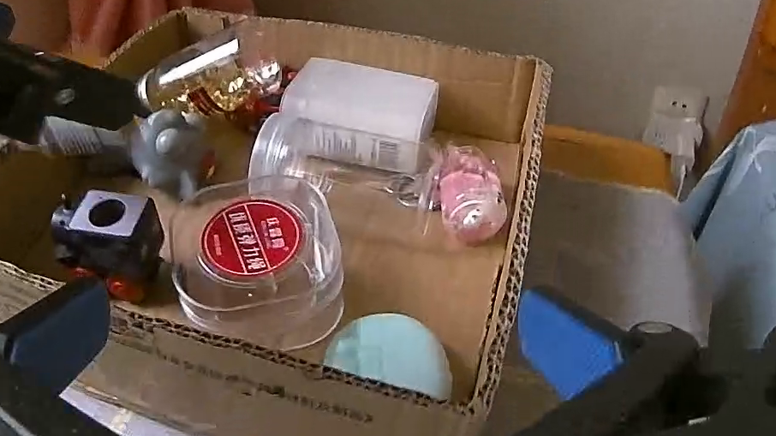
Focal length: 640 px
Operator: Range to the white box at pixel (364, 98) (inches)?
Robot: 14.7 in
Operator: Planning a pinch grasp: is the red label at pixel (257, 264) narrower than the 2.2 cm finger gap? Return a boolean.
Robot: false
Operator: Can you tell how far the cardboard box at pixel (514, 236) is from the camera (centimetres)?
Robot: 24.4 cm
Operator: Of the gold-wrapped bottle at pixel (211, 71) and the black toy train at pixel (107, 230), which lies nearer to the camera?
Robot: the black toy train
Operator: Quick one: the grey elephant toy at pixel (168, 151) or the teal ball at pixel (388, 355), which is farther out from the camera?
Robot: the grey elephant toy
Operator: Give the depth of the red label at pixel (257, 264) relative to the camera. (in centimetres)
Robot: 26.4 cm
